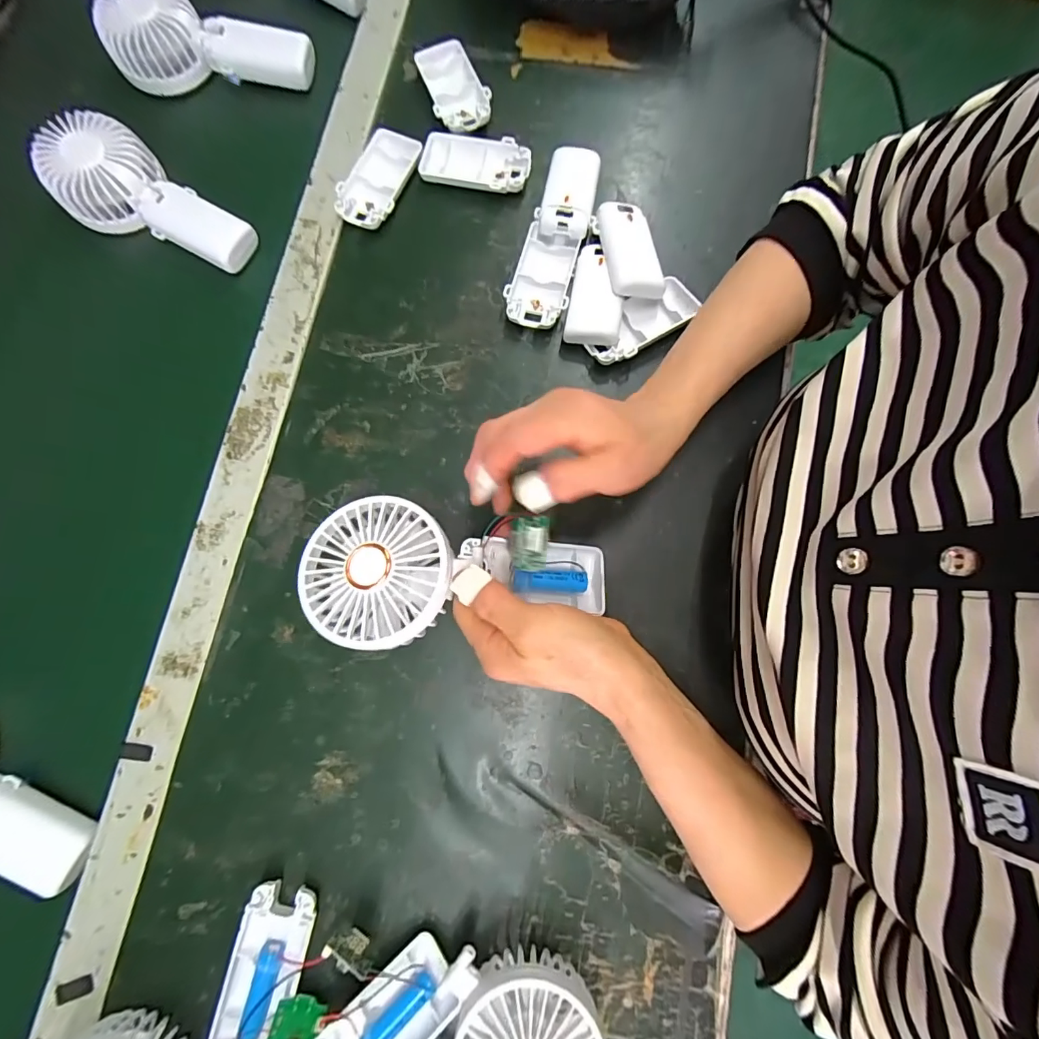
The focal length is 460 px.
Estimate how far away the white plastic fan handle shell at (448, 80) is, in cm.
42.2
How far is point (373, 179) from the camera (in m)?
0.399
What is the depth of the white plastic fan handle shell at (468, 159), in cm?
40.3
